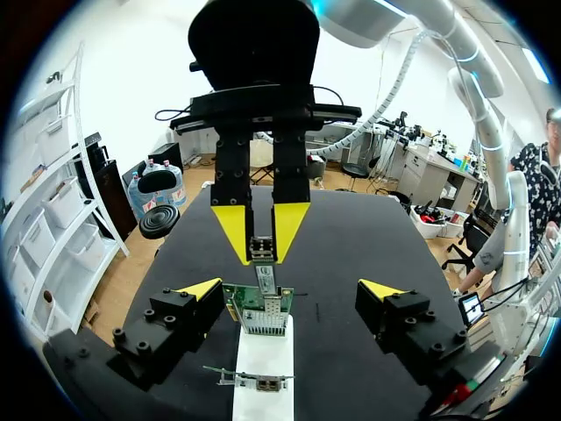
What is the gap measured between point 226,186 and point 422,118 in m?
3.328

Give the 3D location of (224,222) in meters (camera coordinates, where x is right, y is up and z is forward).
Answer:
(-0.045, -0.006, 0.125)

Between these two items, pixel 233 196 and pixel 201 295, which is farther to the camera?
pixel 233 196

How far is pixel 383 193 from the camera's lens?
7.428ft

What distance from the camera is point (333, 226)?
1.498 ft

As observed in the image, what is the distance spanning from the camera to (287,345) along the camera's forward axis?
0.222 meters

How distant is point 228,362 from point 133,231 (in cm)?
190.0

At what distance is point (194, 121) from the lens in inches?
4.17

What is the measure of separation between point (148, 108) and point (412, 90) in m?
3.768

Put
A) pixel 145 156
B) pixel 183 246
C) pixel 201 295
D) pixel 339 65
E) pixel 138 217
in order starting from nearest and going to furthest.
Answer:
1. pixel 201 295
2. pixel 183 246
3. pixel 138 217
4. pixel 145 156
5. pixel 339 65

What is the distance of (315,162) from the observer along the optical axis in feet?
7.090

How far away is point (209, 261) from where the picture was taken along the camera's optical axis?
0.340 meters

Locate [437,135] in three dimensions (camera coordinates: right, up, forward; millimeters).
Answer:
(2248, 1192, 1913)

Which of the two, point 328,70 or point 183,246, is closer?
point 183,246

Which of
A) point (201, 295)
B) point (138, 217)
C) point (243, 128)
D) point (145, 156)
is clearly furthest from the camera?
point (145, 156)

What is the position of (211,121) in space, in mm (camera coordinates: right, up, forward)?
(-53, 64, 107)

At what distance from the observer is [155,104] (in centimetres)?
163.5

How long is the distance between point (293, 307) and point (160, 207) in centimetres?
124.5

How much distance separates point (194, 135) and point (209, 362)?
3.400 metres

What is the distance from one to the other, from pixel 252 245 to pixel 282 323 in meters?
0.133

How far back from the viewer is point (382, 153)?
2.349m

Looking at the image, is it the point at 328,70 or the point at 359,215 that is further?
the point at 328,70

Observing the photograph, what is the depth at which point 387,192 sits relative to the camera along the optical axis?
2295 mm
